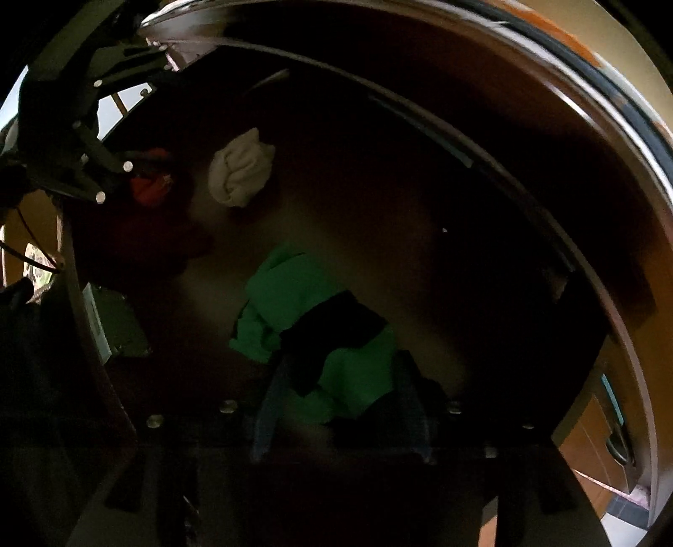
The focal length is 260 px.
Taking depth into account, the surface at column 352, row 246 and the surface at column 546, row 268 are 15.6 centimeters apart.
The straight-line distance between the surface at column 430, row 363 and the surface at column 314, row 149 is 18.2 centimeters.
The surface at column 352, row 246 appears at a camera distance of 16.8 centimeters.
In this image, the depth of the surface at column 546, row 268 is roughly 15.6 centimeters.
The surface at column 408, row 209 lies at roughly 17.4 centimeters from the camera.
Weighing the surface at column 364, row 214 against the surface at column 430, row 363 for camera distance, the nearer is the surface at column 430, row 363.
